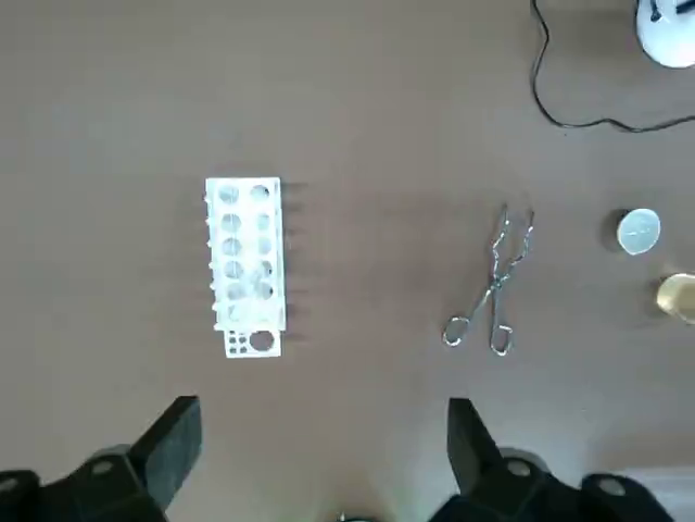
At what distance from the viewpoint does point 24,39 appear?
1.703 feet

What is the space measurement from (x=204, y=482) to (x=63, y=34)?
67.2 cm

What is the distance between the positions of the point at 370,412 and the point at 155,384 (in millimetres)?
335

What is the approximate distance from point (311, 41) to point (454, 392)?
0.558 m

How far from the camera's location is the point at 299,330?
2.083 ft

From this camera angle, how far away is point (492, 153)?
1.960 feet

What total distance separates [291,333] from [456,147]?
1.183ft

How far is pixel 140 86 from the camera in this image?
1.776 feet

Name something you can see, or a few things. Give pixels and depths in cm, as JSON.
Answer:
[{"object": "white test tube rack", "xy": [244, 265], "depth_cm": 51.0}]

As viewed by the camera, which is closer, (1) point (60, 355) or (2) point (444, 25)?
(2) point (444, 25)

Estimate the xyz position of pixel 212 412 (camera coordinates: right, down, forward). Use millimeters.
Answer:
(-214, 227, 655)

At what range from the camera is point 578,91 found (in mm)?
587

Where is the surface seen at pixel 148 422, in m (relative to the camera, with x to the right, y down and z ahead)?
(-0.312, 0.241, 0.650)

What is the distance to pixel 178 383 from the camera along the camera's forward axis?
25.15 inches

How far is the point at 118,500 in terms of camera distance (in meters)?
0.080

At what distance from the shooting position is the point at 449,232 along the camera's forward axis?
61.9 cm

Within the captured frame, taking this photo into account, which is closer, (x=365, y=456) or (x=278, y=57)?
(x=278, y=57)

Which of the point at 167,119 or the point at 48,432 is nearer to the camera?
the point at 167,119
